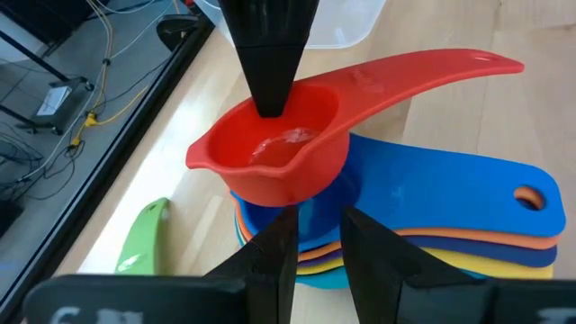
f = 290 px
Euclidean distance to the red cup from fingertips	2.0cm
